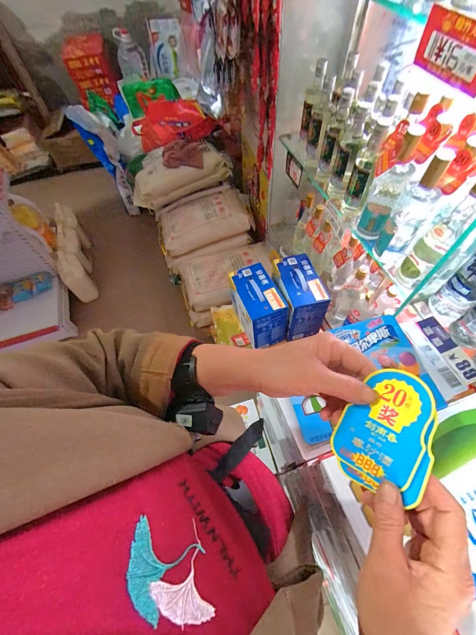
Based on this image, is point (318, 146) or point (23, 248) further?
point (23, 248)

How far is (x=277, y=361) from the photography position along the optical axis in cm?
27.0

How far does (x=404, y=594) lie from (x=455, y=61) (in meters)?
0.635

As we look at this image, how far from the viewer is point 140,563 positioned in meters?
0.170

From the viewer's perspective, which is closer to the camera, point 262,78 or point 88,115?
point 262,78

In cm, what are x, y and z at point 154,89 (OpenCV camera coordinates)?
(-42.1, -114.7, 143.2)

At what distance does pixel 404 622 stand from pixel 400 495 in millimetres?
74

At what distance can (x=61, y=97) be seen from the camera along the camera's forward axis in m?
1.720

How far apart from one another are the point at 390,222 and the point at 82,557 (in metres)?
0.700

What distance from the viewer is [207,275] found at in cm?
125.4

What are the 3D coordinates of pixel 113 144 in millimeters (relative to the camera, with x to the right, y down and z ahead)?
(-677, -941, 1539)

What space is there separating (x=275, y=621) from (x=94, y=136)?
1819 mm

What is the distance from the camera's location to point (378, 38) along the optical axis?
0.872 metres

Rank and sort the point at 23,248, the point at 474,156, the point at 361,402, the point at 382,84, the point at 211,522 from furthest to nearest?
the point at 23,248
the point at 382,84
the point at 474,156
the point at 361,402
the point at 211,522

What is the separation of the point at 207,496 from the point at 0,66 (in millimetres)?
2338

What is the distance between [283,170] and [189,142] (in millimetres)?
522

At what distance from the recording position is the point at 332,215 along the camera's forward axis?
0.819m

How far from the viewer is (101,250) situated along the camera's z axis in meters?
1.562

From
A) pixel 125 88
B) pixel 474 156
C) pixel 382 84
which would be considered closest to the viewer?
pixel 474 156

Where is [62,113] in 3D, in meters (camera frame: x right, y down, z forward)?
(-0.959, -1.116, 1.557)

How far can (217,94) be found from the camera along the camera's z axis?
1083mm

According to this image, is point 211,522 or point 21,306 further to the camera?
point 21,306

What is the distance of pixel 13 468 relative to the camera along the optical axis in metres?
0.151
